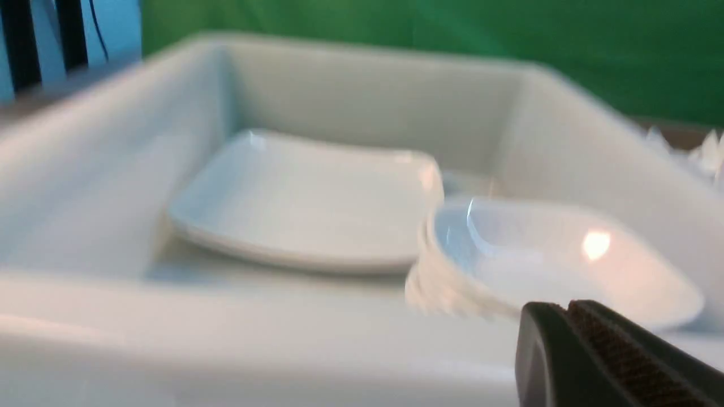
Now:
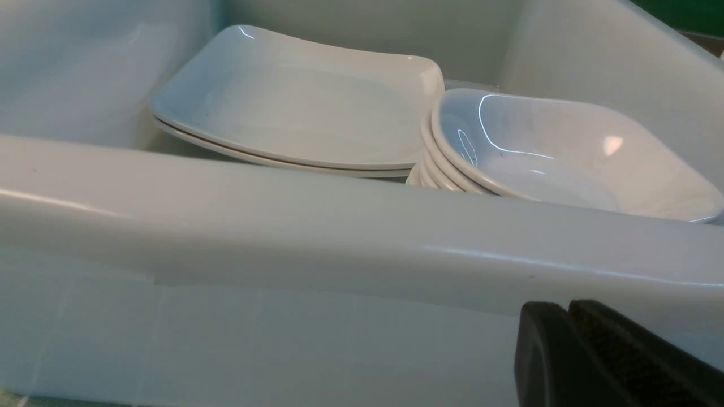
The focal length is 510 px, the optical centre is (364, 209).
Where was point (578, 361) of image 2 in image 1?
on the gripper
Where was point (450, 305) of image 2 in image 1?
out of view
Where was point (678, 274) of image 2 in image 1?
out of view
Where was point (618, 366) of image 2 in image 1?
on the gripper
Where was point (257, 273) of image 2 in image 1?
out of view
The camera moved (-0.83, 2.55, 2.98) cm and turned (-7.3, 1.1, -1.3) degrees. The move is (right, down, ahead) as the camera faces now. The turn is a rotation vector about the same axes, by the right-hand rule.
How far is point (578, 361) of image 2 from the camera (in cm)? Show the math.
Same point in image 1: it moves with the camera, so can't triangulate
Depth ~ 9.0 cm
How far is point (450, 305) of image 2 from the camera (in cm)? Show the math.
Same point in image 1: out of view, so can't triangulate
Depth ~ 13.8 cm
